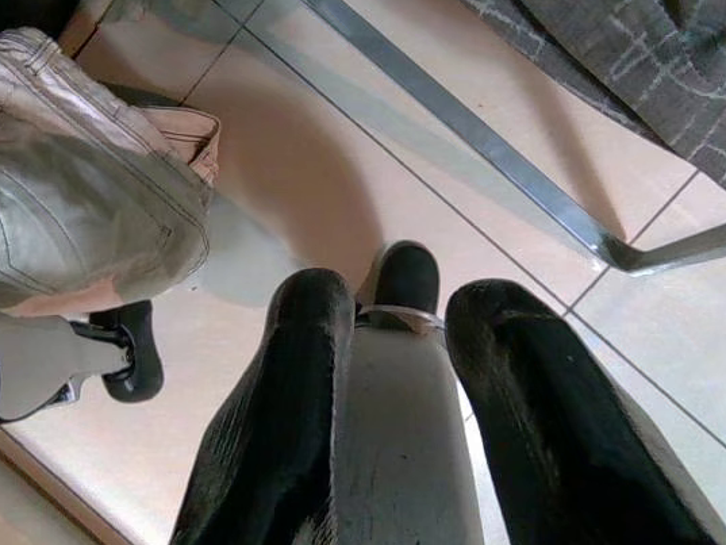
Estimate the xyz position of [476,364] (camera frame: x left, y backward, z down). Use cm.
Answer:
(-1.8, -8.9, 1.5)

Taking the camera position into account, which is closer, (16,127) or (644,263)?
(16,127)

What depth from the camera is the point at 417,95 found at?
60.9 centimetres

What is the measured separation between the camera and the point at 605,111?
251 millimetres

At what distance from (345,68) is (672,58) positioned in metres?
0.46

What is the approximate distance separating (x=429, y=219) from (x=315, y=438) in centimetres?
57.4

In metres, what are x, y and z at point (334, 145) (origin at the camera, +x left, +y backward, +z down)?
(0.034, -0.625, -0.147)

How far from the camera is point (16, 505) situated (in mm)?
683

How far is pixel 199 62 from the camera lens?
63.2 cm

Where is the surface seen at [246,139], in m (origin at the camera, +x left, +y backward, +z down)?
(0.137, -0.636, -0.156)

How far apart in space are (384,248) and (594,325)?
0.829 feet

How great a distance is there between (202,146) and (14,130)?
25.3 cm

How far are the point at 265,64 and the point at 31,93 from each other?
0.940ft

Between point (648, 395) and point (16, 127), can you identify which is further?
point (648, 395)

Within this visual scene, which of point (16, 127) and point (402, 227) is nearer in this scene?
point (16, 127)

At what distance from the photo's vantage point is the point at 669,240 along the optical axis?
0.61 m

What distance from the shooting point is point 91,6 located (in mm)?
638

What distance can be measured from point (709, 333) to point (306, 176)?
487 millimetres

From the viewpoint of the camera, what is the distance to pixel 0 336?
33.7 centimetres

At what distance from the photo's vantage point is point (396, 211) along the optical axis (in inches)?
24.66

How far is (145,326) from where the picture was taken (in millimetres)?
632
